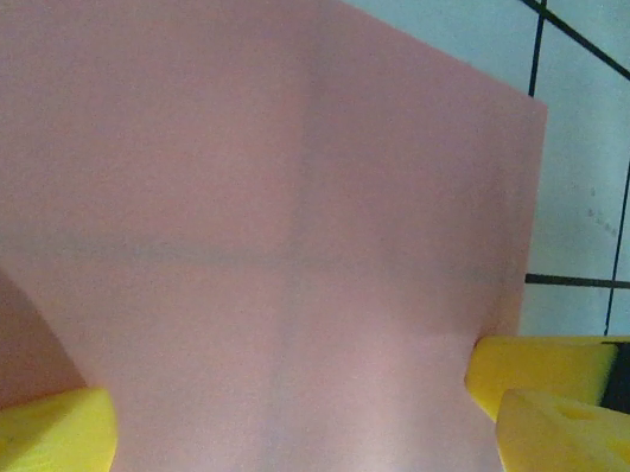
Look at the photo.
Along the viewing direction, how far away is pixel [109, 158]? 8.9 centimeters
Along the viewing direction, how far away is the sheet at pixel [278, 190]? 11.3 centimeters
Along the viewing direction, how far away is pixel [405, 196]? 14.1 centimeters
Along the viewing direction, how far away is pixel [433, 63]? 14.3 centimeters
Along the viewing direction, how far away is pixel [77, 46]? 8.4 centimeters
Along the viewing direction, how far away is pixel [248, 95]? 10.6 centimeters
